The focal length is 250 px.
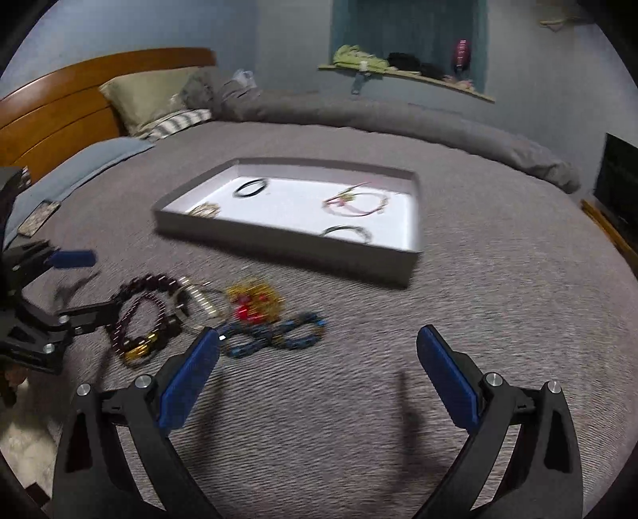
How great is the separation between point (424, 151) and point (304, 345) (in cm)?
61.3

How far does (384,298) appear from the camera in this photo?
174 millimetres

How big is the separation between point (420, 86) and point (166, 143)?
1991 millimetres

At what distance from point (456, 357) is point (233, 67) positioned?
91.83 inches

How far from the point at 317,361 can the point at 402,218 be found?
19.5 centimetres

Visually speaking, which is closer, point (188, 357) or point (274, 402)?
point (188, 357)

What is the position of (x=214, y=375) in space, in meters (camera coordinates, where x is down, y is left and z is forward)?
(0.068, 0.060, 0.126)

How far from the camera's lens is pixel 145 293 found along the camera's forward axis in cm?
17.6

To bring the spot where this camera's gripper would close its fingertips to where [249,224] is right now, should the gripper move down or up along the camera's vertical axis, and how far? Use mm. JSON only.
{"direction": "up", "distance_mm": 67}

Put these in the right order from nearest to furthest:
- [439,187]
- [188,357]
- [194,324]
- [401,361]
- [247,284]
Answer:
[188,357], [401,361], [194,324], [247,284], [439,187]

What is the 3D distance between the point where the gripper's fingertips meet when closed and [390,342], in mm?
49

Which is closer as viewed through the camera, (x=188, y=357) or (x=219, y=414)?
(x=188, y=357)

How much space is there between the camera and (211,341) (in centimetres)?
10.1

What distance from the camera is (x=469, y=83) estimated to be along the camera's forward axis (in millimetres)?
1444

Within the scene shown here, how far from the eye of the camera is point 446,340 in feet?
0.455

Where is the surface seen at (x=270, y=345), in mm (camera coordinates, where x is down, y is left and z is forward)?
(51, 28, 143)

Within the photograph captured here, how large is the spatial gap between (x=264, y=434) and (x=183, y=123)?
1156 mm

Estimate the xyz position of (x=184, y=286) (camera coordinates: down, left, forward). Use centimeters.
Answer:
(2.0, 10.6, 17.6)

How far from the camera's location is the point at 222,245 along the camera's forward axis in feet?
0.733

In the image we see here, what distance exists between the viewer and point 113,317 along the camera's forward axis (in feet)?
0.425

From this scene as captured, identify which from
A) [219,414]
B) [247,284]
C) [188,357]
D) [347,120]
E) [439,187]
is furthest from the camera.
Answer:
[347,120]

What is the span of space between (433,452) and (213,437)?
0.118 meters

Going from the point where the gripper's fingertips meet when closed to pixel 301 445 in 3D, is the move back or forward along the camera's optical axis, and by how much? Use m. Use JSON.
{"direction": "back", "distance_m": 0.029}

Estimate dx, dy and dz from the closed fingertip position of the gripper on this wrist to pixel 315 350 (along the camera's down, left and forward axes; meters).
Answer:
(0.016, 0.001, 0.011)

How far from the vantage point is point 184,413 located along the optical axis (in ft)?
0.214

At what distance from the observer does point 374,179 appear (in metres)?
0.319

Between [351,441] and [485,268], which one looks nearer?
[351,441]
